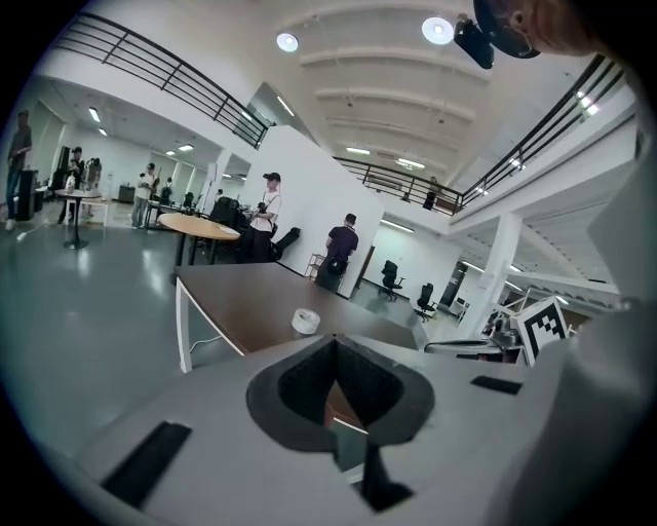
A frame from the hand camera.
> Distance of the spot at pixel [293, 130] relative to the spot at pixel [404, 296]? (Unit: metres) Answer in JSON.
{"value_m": 6.41}
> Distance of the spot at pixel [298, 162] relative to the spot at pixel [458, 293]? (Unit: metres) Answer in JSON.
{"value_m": 7.09}
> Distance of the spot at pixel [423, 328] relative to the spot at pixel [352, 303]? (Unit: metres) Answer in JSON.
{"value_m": 3.79}
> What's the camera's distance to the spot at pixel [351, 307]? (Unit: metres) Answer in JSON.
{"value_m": 1.03}
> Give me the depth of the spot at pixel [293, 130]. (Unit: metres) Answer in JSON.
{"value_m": 3.49}
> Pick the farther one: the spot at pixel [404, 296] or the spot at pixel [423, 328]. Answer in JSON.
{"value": "spot at pixel [404, 296]"}
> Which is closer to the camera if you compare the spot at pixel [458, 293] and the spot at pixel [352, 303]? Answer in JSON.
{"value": "spot at pixel [352, 303]"}
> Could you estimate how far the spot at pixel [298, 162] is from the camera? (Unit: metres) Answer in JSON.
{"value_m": 3.43}
